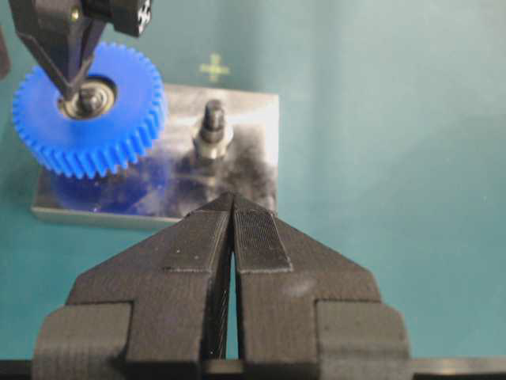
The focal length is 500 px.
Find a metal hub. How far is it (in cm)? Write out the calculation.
Pixel: (93, 100)
Opposite edges: (69, 116), (112, 83)
Apparent span = √((112 - 69)² + (116 - 83)²) = 54 px
Physical span ≈ 3.2 cm
Depth = focal length × physical span / apparent span = 500 × 3.2 / 54 = 29.6 cm
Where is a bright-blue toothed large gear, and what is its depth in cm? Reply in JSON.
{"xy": [90, 146], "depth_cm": 27.0}
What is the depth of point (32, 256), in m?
0.310
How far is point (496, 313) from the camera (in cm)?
32.6
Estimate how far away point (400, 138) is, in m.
0.371
